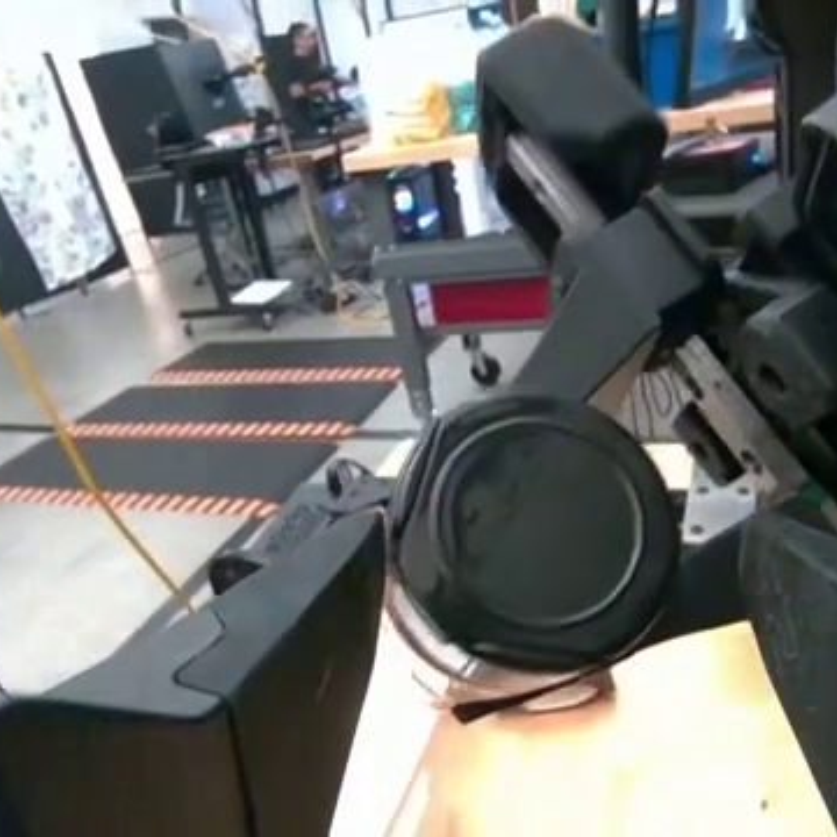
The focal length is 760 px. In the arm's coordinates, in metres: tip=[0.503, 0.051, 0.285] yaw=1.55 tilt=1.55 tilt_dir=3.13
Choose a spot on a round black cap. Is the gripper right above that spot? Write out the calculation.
Round black cap: at (528, 533)
Going straight down, the gripper lands at: (561, 557)
Error right in the image ~ -0.004 m
Error up in the image ~ -0.003 m
Image right, in the arm's axes = (cos(yaw), sin(yaw)) = (cos(1.55), sin(1.55)) = (0.021, 1.000)
Image up, in the arm's axes = (-sin(yaw), cos(yaw)) = (-1.000, 0.021)
Move = error right * image right + error up * image up = -0.004 * (0.021, 1.000) + (-0.003) * (-1.000, 0.021) = (0.003, -0.004) m
Target = tip + move = (0.503, 0.051) + (0.003, -0.004) = (0.506, 0.047) m
Length of the move = sqrt(0.003**2 + (-0.004)**2) = 0.005 m
Lined up (within 0.02 m)? 0.005 < 0.02, so yes
